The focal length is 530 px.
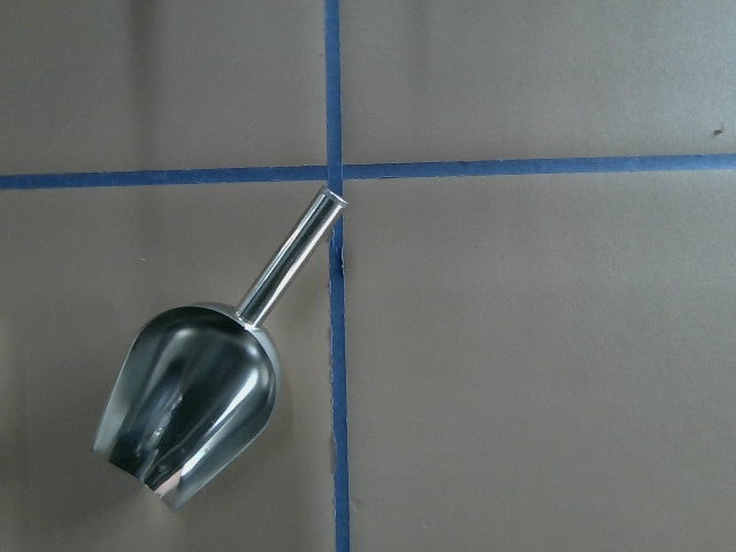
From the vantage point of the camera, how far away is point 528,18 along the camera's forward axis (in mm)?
359

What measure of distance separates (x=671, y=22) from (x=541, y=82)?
9.6 centimetres

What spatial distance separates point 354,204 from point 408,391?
0.134 meters

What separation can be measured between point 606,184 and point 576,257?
0.053 metres

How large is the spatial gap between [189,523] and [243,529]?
0.125 feet

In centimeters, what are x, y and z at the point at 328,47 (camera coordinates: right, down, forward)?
(-2.8, -15.5, 36.3)

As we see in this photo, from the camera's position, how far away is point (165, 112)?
0.366 meters

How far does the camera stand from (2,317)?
371 millimetres

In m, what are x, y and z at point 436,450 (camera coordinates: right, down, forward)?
(0.046, 0.121, 0.366)

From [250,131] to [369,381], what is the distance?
0.190 metres

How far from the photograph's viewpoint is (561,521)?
1.195ft

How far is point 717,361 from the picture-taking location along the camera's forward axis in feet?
1.183

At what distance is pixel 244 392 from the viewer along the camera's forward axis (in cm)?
33.3

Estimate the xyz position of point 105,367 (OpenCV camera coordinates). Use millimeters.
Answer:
(-184, 65, 371)

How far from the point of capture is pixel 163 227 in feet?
1.207

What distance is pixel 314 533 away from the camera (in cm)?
36.8

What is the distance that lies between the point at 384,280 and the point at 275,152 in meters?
0.115

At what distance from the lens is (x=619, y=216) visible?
1.183 ft
